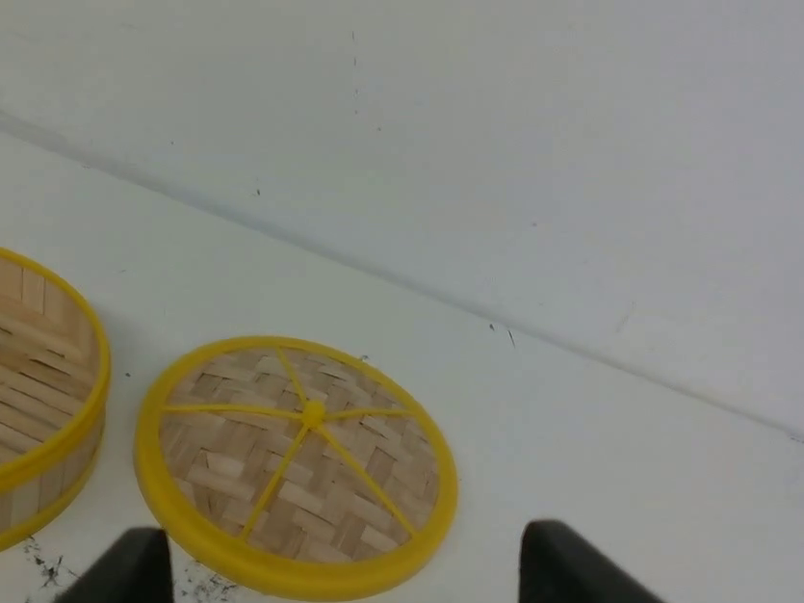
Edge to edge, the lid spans 8.4 in.
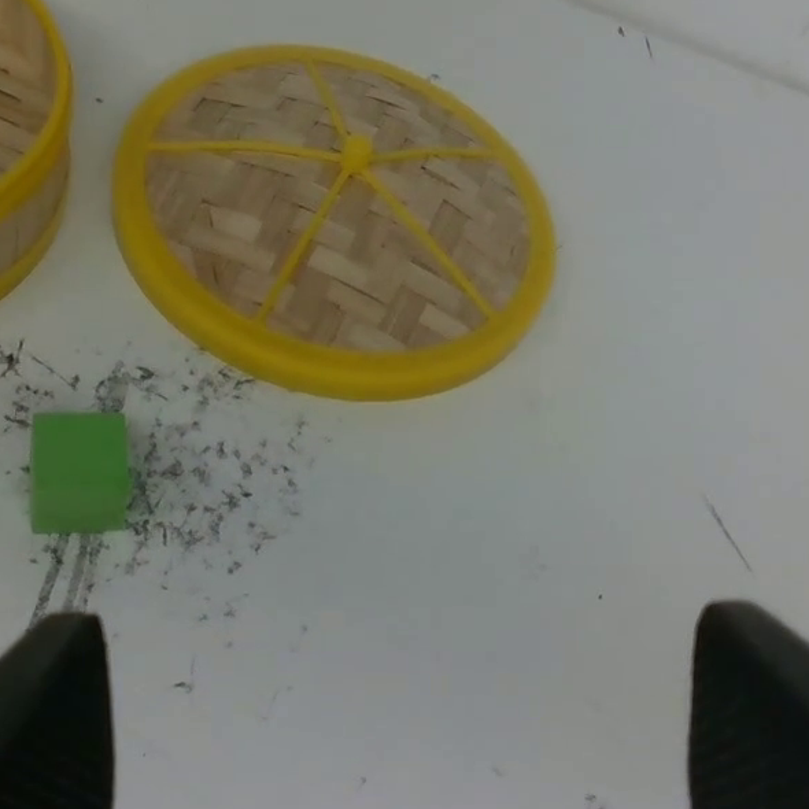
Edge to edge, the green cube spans 1.4 in.
